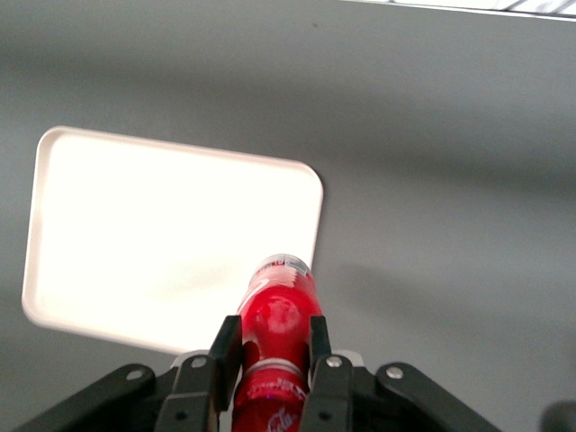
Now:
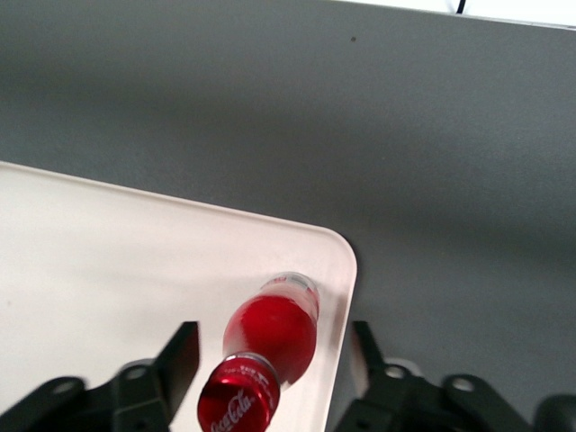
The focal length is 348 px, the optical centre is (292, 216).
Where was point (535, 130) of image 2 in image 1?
[447, 88]
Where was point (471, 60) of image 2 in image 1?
[402, 38]
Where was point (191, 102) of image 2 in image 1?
[200, 78]
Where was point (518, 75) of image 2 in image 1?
[436, 48]
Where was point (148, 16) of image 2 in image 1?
[164, 13]
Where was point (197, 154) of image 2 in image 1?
[207, 116]
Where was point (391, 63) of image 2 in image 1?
[343, 43]
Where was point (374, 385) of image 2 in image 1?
on the gripper
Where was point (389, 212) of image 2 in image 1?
[344, 152]
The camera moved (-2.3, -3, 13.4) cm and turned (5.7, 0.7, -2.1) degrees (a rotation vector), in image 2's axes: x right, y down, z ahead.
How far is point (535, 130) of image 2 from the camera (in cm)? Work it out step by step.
Same point in image 1: (447, 88)
Lens distortion: small
Without the rotation = (447, 88) rotated by (-5.7, -0.7, 2.1) degrees = (441, 132)
Shift in x = 441 - 535 = -94 px
Pixels from centre = 441 - 292 = 149 px
Depth = (focal length × move right - pixels from centre × move ahead) / shift = (348 × (-2.3) - 149 × 13.4) / (-94) = (-800.4 - 1996.6) / (-94) = -2797 / (-94) = 29.8 cm
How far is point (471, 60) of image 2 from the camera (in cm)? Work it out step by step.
Same point in image 1: (402, 38)
Lens distortion: small
Without the rotation = (402, 38) rotated by (-5.7, -0.7, 2.1) degrees = (398, 84)
Shift in x = 398 - 471 = -73 px
Pixels from centre = 398 - 292 = 106 px
Depth = (focal length × move right - pixels from centre × move ahead) / shift = (348 × (-2.3) - 106 × 13.4) / (-73) = (-800.4 - 1420.4) / (-73) = -2220.8 / (-73) = 30.4 cm
